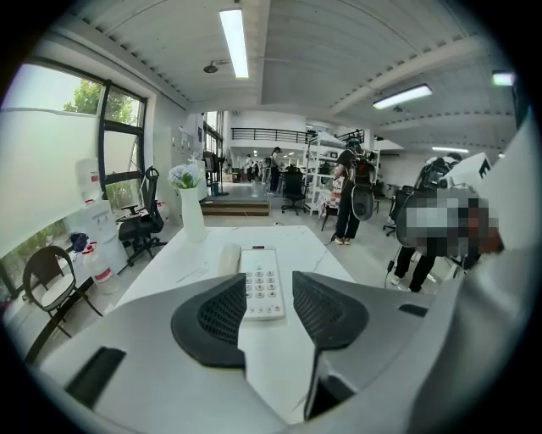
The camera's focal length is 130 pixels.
(1) How much distance separates the camera from the spot at column 266, row 221?
Solution: 268 cm
(2) How do the spot at column 257, row 202 and the spot at column 248, row 122 compare, which is closer to the camera?
Solution: the spot at column 257, row 202
(3) what is distance of the spot at column 328, row 230 to the camera
Solution: 236 cm
